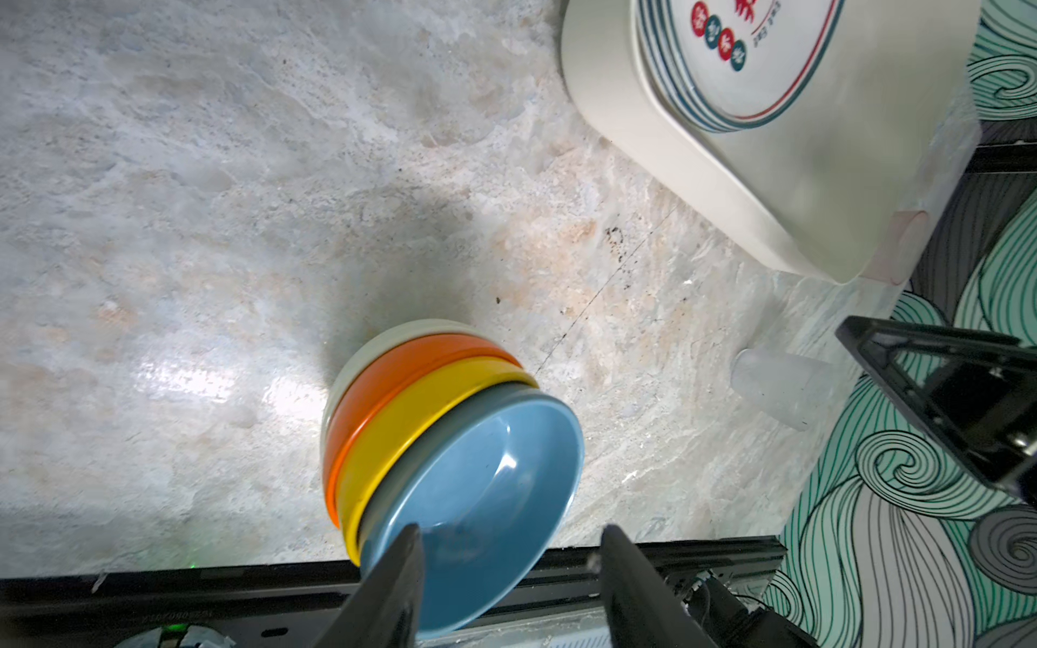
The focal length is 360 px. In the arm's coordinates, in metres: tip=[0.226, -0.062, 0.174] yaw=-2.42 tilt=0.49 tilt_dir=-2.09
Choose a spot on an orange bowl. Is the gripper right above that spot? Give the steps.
Orange bowl: pixel (426, 354)
Where the gripper would land: (449, 445)
Offset right in the picture ~ 0.004 m
Offset up in the picture ~ 0.019 m
Picture right, in the arm's axes = (cos(yaw), sin(yaw)) = (cos(-2.42), sin(-2.42)) = (-0.751, -0.661)
Picture up, in the arm's axes = (-sin(yaw), cos(yaw)) = (0.661, -0.751)
Move = offset right * picture right + offset up * picture up = 0.004 * (-0.751, -0.661) + 0.019 * (0.661, -0.751) = (0.010, -0.017) m
Target = tip + move = (0.226, -0.062) + (0.010, -0.017) = (0.236, -0.079) m
Distance to move = sqrt(0.010**2 + (-0.017)**2) = 0.01972 m
Lined up (within 0.02 m)? 0.01972 < 0.02, so yes
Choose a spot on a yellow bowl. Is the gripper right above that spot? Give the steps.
Yellow bowl: pixel (462, 379)
Where the gripper would land: (449, 445)
Offset right in the picture ~ 0.013 m
Offset up in the picture ~ 0.014 m
Picture right, in the arm's axes = (cos(yaw), sin(yaw)) = (cos(-2.42), sin(-2.42)) = (-0.751, -0.661)
Picture up, in the arm's axes = (-sin(yaw), cos(yaw)) = (0.661, -0.751)
Move = offset right * picture right + offset up * picture up = 0.013 * (-0.751, -0.661) + 0.014 * (0.661, -0.751) = (-0.001, -0.019) m
Target = tip + move = (0.226, -0.062) + (-0.001, -0.019) = (0.225, -0.081) m
Distance to move = sqrt((-0.001)**2 + (-0.019)**2) = 0.019 m
Lined up (within 0.02 m)? 0.019 < 0.02, so yes
